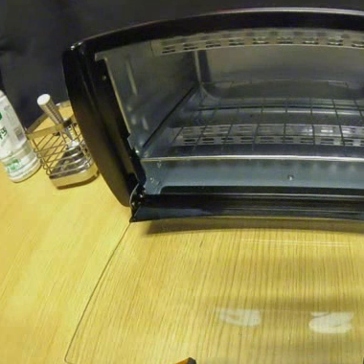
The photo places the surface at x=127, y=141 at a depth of 0.246 m.
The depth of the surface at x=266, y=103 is 0.359 m.
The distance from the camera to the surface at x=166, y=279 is 0.233 m.
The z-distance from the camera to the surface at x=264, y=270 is 0.221 m.
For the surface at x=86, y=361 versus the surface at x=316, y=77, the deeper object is the surface at x=316, y=77.
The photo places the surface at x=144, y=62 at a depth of 0.251 m.
